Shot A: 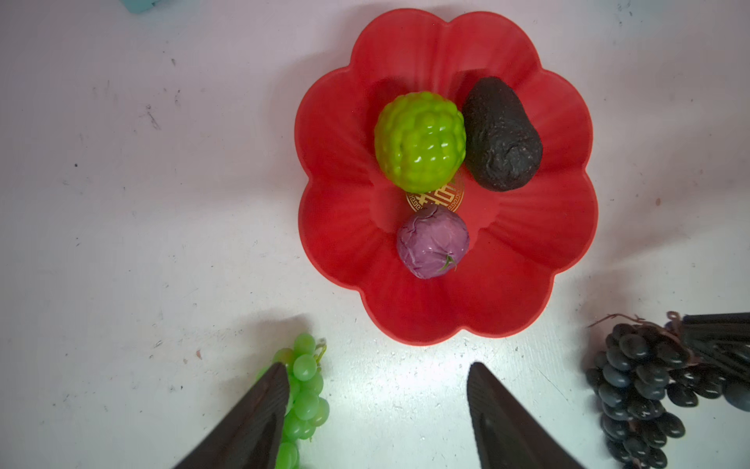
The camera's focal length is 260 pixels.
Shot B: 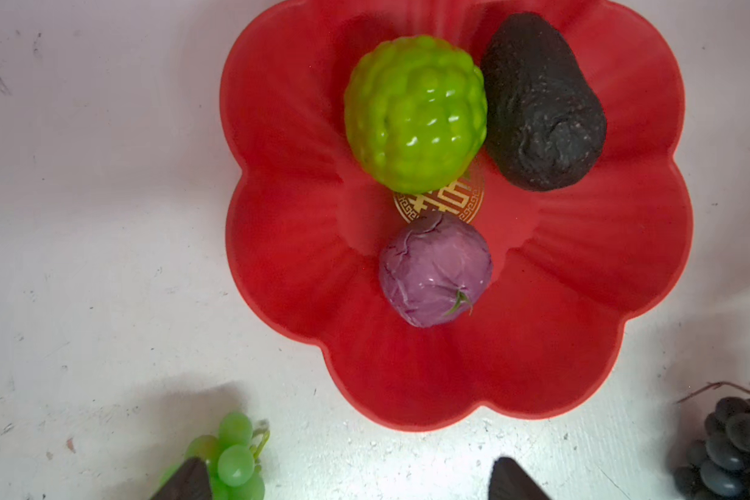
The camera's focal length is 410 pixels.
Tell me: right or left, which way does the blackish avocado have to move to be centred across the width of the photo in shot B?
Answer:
Left.
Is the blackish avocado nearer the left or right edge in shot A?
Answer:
Right.
